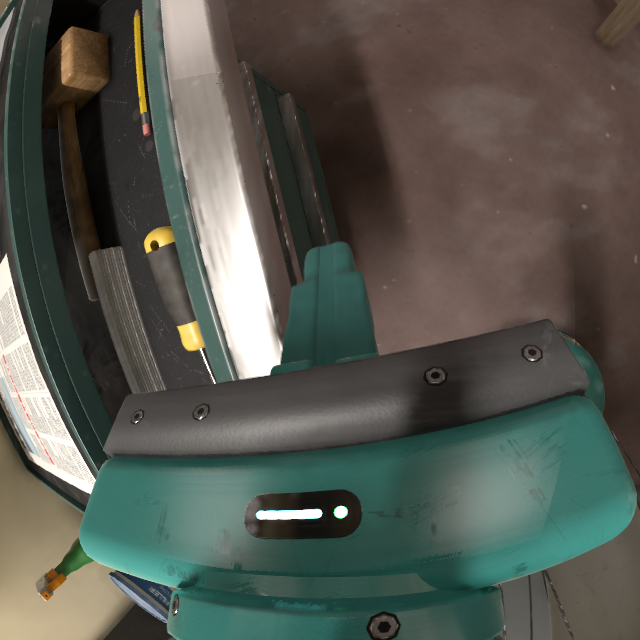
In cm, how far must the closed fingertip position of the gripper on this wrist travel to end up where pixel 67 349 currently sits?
22.5

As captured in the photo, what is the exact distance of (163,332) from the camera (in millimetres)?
290

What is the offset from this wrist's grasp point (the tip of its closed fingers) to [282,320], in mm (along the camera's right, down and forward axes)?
(-24, 27, 8)

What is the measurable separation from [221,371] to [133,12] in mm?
396

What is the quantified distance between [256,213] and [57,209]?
0.364 metres

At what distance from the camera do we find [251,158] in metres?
0.148

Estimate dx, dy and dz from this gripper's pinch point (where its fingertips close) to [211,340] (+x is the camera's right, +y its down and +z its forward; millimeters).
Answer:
(-64, 38, 18)

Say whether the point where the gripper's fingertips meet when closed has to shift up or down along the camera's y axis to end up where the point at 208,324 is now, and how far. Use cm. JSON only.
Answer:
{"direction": "down", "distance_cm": 2.9}

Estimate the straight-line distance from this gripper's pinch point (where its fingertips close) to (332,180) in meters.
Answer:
0.969

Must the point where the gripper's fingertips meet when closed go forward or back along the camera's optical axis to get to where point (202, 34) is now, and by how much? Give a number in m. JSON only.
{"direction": "back", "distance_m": 0.030}

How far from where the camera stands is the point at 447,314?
1.018 metres

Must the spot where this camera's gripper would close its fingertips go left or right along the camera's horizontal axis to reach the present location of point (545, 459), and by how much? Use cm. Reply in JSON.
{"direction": "right", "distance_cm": 2.9}

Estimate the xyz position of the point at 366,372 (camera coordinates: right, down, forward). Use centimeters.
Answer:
(0.9, 1.1, 6.4)

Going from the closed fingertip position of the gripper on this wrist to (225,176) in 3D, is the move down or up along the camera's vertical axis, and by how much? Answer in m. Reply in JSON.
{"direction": "up", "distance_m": 0.042}

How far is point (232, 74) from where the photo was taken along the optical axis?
13.6cm

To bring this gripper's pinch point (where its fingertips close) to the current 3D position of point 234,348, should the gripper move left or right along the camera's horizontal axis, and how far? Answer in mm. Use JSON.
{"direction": "left", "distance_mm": 51}

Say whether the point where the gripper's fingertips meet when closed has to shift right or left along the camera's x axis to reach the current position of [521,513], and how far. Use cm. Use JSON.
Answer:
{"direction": "right", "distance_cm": 2.3}

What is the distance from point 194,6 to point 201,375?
0.293 metres

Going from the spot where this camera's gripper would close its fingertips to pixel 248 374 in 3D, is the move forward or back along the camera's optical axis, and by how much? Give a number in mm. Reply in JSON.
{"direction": "forward", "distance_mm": 19}

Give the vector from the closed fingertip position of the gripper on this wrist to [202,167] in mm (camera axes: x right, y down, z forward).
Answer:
(-64, -50, -7)
